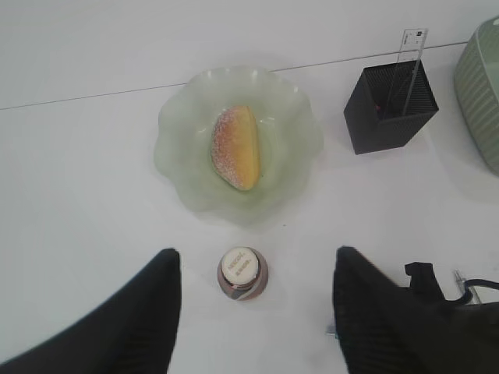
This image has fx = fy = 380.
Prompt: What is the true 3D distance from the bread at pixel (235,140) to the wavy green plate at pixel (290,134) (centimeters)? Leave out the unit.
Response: 9.3

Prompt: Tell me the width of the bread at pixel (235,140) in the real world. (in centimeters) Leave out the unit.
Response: 6.2

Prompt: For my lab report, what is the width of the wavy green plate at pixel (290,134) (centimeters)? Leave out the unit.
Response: 21.3

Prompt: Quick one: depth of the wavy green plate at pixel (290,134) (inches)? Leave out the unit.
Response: 21.2

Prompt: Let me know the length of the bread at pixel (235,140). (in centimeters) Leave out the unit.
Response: 11.0

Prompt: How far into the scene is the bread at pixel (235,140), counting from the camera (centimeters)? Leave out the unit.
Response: 48.5

